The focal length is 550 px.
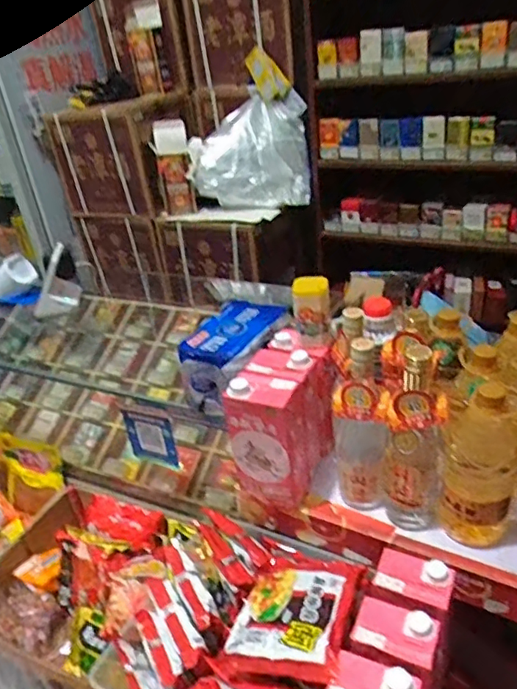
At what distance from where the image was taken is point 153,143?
1.682 meters

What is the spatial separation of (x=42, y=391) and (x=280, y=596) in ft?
2.997

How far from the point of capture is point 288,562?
0.810 m

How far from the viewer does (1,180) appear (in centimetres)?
182.9

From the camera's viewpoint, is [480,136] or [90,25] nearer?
[480,136]

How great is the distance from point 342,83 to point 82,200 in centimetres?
91.6

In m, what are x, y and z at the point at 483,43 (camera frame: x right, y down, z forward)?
(0.561, -0.750, 1.361)

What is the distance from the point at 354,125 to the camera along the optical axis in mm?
1595

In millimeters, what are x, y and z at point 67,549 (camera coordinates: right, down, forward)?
(-368, 397, 1054)

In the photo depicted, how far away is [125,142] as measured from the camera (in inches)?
63.17

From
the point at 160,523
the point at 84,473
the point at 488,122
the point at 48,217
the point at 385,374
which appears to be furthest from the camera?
the point at 48,217

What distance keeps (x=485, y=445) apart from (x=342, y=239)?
4.080 feet

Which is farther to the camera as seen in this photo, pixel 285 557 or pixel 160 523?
pixel 160 523

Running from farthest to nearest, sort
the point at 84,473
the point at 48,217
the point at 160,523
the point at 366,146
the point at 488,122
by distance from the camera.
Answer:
the point at 48,217 → the point at 366,146 → the point at 488,122 → the point at 84,473 → the point at 160,523

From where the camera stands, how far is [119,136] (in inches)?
63.23

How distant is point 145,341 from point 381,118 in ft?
3.033

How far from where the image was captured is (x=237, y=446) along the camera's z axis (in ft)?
2.586

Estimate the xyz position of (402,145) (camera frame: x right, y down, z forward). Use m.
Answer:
(0.422, -0.583, 1.595)

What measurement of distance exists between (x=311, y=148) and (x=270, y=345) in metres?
1.048

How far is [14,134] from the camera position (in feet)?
5.488

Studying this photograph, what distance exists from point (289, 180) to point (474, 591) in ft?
4.256

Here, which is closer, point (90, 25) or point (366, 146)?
point (366, 146)

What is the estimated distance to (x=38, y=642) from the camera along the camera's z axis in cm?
102.9
